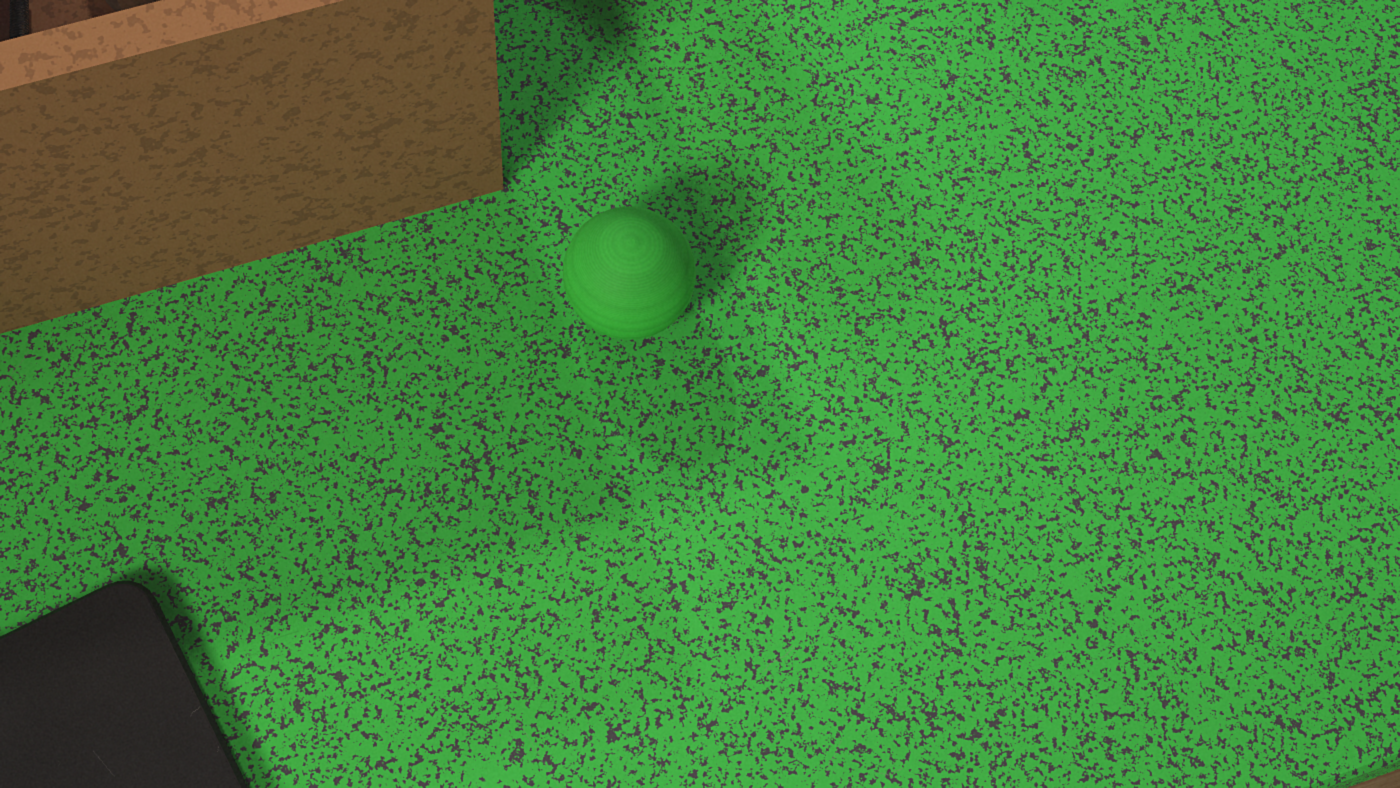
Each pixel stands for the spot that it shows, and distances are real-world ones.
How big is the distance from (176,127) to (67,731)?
6.56 inches

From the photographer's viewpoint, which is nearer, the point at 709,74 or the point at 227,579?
the point at 227,579

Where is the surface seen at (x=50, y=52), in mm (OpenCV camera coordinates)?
(-162, -85, 497)

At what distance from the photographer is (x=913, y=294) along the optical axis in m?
0.620

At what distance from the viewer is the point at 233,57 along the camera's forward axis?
1.685ft

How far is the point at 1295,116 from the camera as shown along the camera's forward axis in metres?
0.656

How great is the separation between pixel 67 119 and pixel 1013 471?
28.7cm

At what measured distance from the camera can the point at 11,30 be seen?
0.627m

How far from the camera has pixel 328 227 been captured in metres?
0.608

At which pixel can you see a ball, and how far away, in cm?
(629,273), 57.5 cm

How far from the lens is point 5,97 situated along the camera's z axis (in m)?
0.495

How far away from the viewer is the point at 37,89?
1.628 ft

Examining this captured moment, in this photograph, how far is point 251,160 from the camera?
0.560 metres

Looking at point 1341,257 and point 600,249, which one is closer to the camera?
point 600,249

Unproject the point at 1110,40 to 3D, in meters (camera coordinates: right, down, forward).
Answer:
(0.137, -0.118, 0.663)

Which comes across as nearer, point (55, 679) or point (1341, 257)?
point (55, 679)

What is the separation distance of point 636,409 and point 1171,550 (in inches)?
6.50
